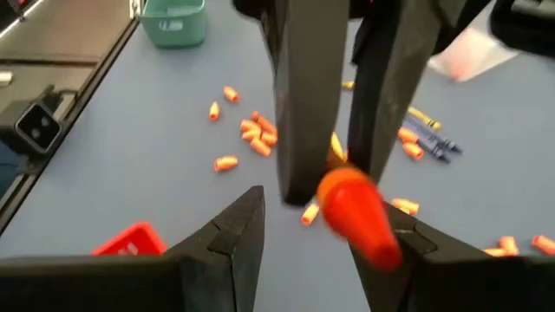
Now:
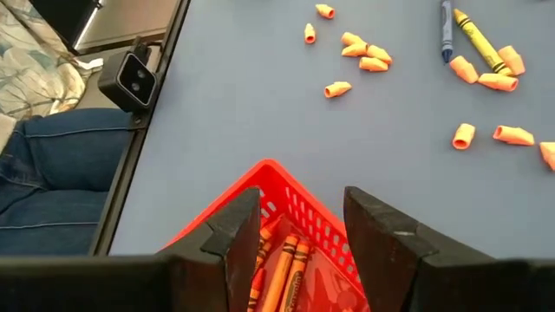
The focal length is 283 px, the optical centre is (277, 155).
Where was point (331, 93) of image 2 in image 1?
[219, 166]
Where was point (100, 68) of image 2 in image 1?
[6, 84]
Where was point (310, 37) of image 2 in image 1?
[213, 115]
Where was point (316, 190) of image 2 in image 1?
hidden
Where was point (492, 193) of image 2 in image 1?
[322, 262]
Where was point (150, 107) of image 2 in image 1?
[48, 154]
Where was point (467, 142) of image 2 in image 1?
[310, 219]
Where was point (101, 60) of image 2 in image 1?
[9, 75]
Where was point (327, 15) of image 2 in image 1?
[231, 99]
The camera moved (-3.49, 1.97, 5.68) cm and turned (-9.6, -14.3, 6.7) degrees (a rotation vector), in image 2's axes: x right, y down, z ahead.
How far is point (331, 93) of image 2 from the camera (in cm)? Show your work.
In image 1: (219, 166)
Lens distortion: small
Corrected for the turn = (219, 166) rotated by (9.6, 14.3, -6.7) degrees = (289, 121)
Shift in x = 289 - 331 = -42 px
Pixels from centre = 289 - 277 = 12 px
Depth = (focal length * move right - pixels from centre * move ahead) / shift = (283 * (-3.49) - 12 * 5.68) / (-42) = (-987.67 - 68.16) / (-42) = -1055.83 / (-42) = 25.1 cm
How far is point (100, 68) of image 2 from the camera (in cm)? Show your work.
In image 1: (6, 84)
Lens distortion: small
Corrected for the turn = (6, 84) rotated by (9.6, 14.3, -6.7) degrees = (102, 73)
Shift in y = 73 - 68 = 5 px, too small to triangulate
Depth by eye: about 188.7 cm
